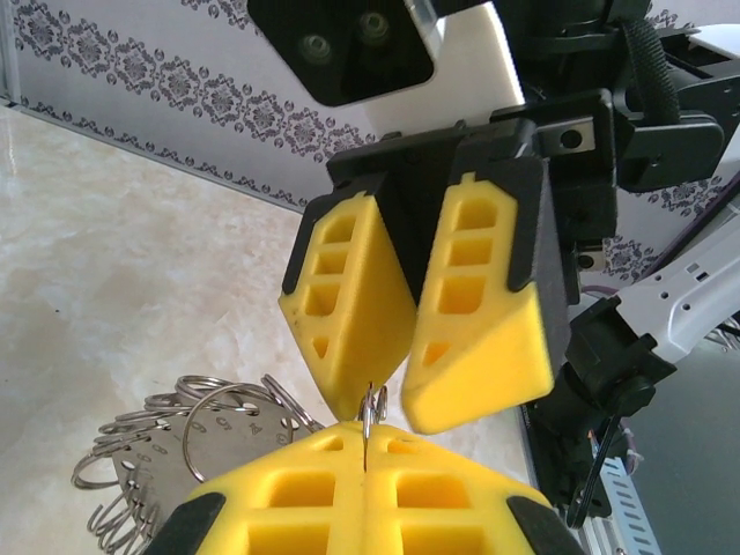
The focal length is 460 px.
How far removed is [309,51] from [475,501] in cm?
12.0

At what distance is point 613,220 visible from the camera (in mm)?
139

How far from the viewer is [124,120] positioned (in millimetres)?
652

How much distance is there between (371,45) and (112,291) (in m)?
0.38

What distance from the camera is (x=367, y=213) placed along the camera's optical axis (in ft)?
0.44

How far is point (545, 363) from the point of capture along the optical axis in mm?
105

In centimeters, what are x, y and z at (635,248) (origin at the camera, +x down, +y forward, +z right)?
(-5.3, 71.5, 43.3)

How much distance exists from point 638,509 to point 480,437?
0.572 feet

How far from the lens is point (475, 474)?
2.77 inches

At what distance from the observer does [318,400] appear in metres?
0.41

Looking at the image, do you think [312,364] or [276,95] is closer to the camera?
[312,364]

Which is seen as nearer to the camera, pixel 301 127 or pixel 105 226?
pixel 105 226

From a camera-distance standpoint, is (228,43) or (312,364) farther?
(228,43)

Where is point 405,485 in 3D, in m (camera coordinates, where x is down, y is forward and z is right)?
(0.032, 0.071, 0.007)

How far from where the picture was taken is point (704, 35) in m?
0.24

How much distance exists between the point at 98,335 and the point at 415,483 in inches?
14.86

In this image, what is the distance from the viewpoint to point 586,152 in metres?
0.13
